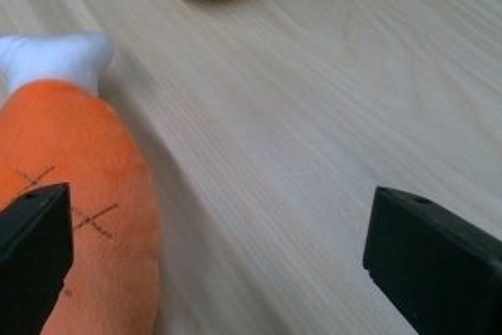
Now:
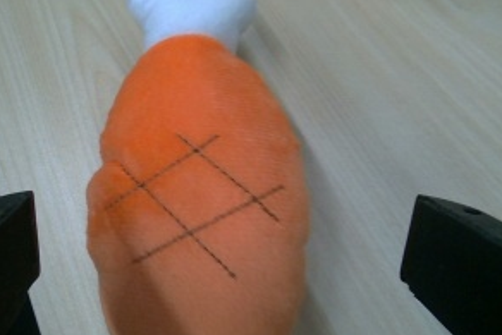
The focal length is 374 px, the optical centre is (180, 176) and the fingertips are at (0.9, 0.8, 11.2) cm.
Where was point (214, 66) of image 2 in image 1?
[57, 105]
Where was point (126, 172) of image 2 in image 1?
out of view
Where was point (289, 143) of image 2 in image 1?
[128, 165]
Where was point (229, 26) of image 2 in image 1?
[81, 68]
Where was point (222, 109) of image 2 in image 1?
[60, 142]
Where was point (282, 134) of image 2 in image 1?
[121, 158]
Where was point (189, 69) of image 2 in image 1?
[33, 111]
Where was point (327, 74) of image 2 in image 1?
[193, 98]
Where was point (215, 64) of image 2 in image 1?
[59, 103]
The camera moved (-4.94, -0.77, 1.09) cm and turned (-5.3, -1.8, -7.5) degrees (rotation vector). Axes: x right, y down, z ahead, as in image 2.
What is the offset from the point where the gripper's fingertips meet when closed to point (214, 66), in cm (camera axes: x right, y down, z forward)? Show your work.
Match in image 1: (57, 105)
Lens distortion: small
Without the rotation = (57, 105) rotated by (5.3, 1.8, 7.5) degrees = (80, 54)
Disparity in x = 80 - 214 = -134 px
Pixels from centre = 80 - 180 = -100 px
Depth = (focal length * move right - pixels from centre * move ahead) / disparity = (374 * (-4.94) - (-100) * 1.09) / (-134) = (-1847.56 - (-109)) / (-134) = -1738.56 / (-134) = 13.0 cm
Right of the camera = (x - centre x) * depth / focal length = (214 - 180) * 13.0 / 374 = 1.2 cm
Down from the camera = (y - centre y) * depth / focal length = (66 - 176) * 13.0 / 374 = -3.8 cm
Offset = (right, down, depth) - fingertips = (1.2, -3.8, 13.0) - (0.9, 0.8, 11.2) = (0.3, -4.6, 1.8) cm
Would the fingertips close on that exact spot? no
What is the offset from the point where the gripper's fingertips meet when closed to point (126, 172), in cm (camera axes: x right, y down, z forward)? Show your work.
Match in image 1: out of view, so can't triangulate
Depth by eye ~ 12.0 cm
Right of the camera = (x - centre x) * depth / focal length = (126 - 180) * 12.0 / 374 = -1.7 cm
Down from the camera = (y - centre y) * depth / focal length = (172 - 176) * 12.0 / 374 = -0.1 cm
Offset = (right, down, depth) - fingertips = (-1.7, -0.1, 12.0) - (0.9, 0.8, 11.2) = (-2.6, -0.9, 0.8) cm
Would the fingertips close on that exact spot? maybe
